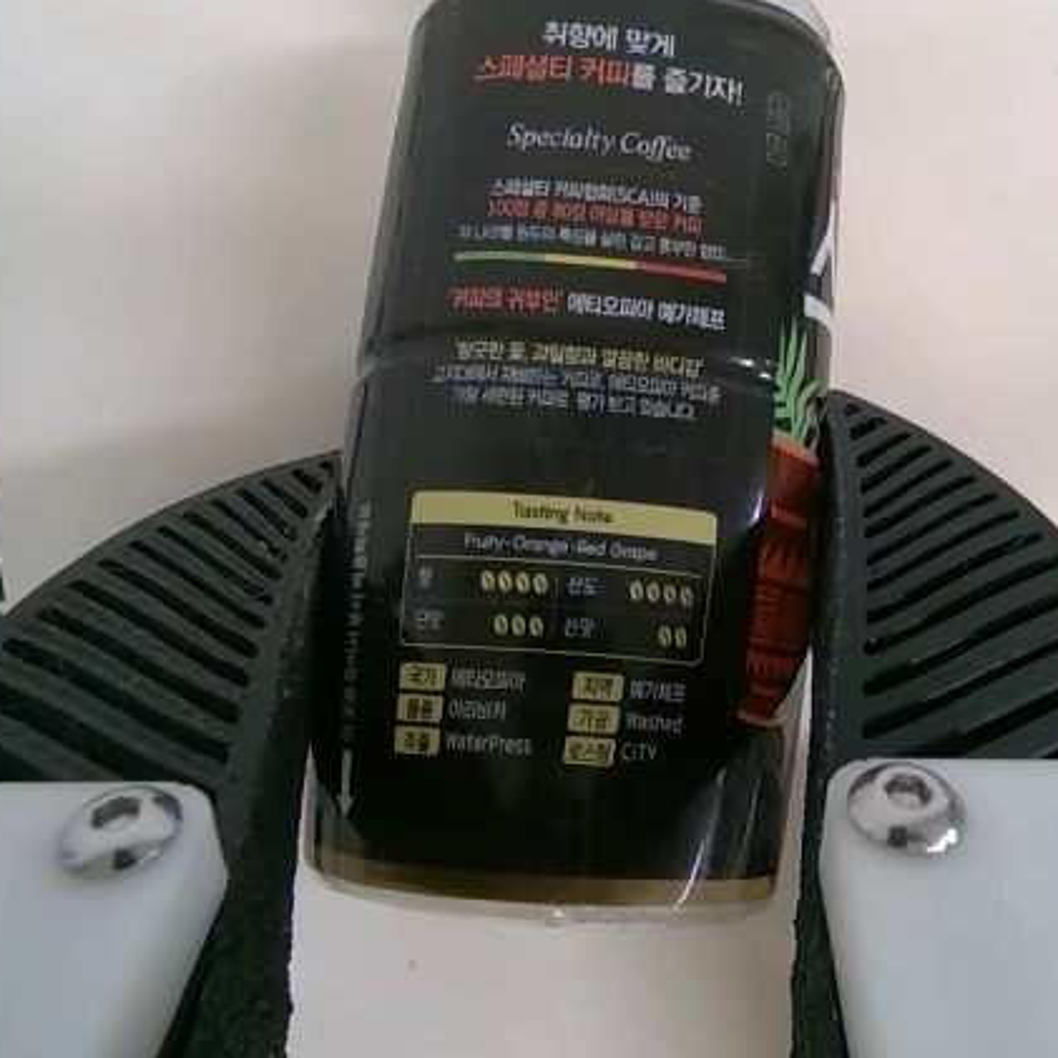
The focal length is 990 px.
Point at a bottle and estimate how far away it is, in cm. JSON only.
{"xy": [571, 551], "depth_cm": 9.8}
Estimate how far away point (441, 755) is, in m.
0.095
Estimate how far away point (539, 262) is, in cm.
10.2
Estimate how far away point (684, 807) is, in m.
0.098
